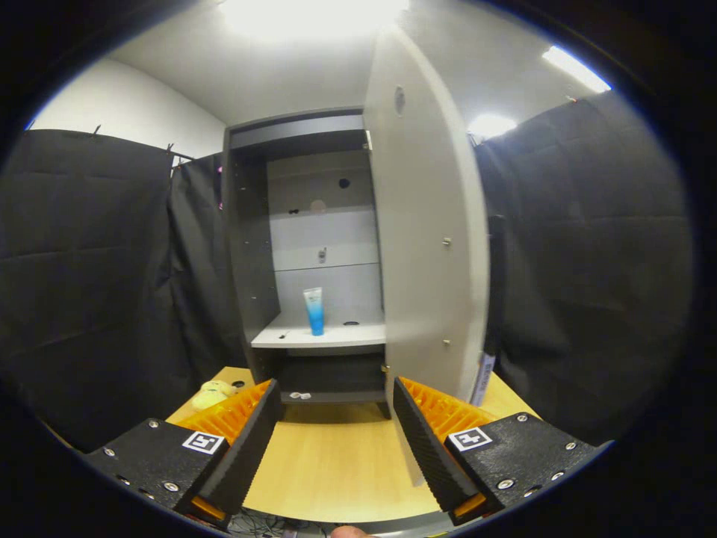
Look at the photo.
Operator: I'm trying to figure out if the point at (190,240) or the point at (334,412) is closer to the camera. Which?
Robot: It looks like the point at (334,412) is nearer.
Operator: Quick one: depth of the point at (255,211) in cm?
Robot: About 61.8 centimetres.
Operator: From where this photo was taken, how far away is the point at (175,224) in cm?
Robot: Roughly 90.3 centimetres.
Operator: Estimate the camera's range to the point at (210,193). Report lengths in cm.
Robot: The depth is 98.6 centimetres.
